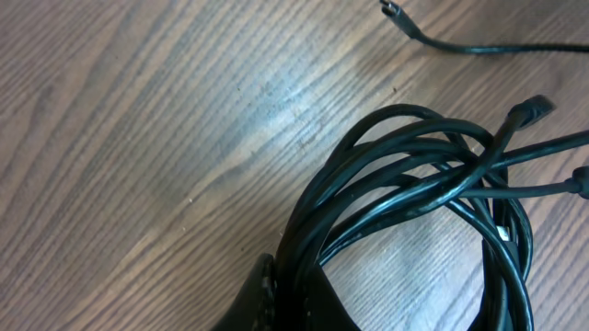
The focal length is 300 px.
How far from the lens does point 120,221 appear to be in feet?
0.653

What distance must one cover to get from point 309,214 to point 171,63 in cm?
16.4

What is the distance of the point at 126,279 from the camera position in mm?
198

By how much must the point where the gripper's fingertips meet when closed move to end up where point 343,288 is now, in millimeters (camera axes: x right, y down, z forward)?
(34, 49, 107)

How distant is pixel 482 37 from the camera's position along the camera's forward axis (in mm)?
208

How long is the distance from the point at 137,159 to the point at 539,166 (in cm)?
27.7

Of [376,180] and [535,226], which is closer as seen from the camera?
[376,180]

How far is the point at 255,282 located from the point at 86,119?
19.2 centimetres

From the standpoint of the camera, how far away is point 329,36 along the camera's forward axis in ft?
0.672

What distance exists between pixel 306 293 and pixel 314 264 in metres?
0.014

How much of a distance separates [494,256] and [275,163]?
132 millimetres

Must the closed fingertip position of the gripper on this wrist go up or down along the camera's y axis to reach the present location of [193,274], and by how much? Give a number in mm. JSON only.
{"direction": "down", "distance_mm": 39}

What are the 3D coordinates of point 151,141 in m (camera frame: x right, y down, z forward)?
(-0.097, -0.017, 0.201)

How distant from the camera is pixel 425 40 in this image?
0.206 m

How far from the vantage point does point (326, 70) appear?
0.671ft

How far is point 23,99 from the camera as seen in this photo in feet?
0.654

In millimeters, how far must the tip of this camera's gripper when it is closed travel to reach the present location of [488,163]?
74

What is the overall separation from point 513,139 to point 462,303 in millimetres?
120

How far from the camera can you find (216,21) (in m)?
0.203

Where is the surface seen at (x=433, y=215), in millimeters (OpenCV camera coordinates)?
(95, 34, 204)

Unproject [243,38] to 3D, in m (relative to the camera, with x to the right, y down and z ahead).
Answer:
(-0.036, -0.087, 0.204)

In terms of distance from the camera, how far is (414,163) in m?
0.103

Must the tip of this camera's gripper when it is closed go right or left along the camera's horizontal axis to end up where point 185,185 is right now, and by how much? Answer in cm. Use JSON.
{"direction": "left", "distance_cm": 7.3}

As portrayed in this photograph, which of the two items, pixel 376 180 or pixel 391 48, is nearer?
pixel 376 180
